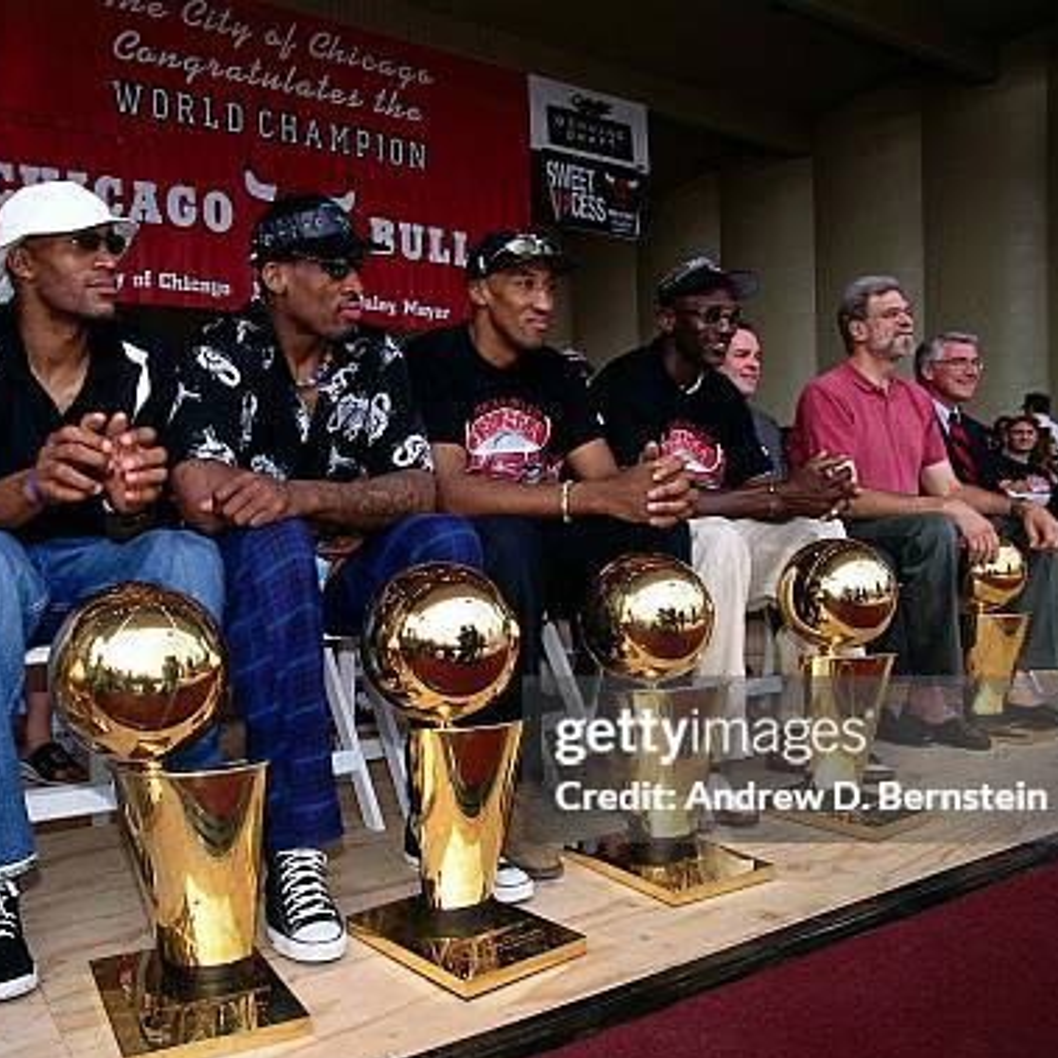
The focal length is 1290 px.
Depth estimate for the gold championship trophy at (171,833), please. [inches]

about 62.6in

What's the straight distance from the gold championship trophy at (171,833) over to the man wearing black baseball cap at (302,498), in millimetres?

about 697mm

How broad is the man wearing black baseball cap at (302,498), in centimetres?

about 49.3cm

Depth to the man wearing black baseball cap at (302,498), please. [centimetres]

about 211.2cm

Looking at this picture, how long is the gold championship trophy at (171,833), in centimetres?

about 59.9cm

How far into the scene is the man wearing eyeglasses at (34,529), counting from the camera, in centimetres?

about 217.5cm

